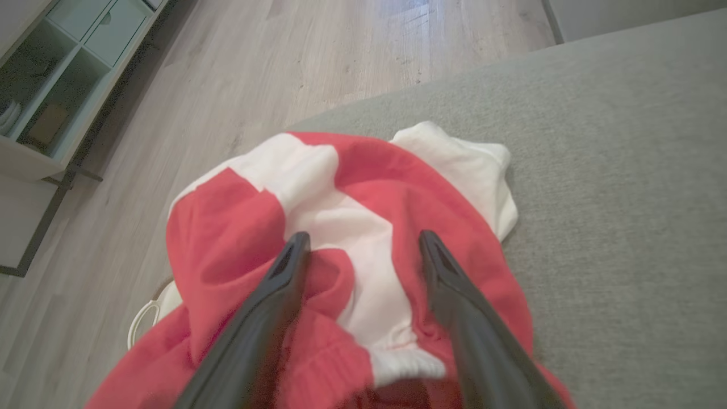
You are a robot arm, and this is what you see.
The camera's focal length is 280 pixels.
Looking at this photo, what's the depth of the crumpled garment seen at 352,171?
A: 4.8 in
B: 7.2 in
C: 10.6 in
A: 4.8 in
The crumpled garment seen at 352,171 to the spot at 299,70, how far?
A: 69.8 in
B: 39.5 in
B: 39.5 in
The spot at 527,222 further away than the spot at 81,159?
A: Yes
B: No
B: No
Work out how far the spot at 299,70 is from the camera's viewpoint.
A: 26.1 in
B: 38.0 in
B: 38.0 in
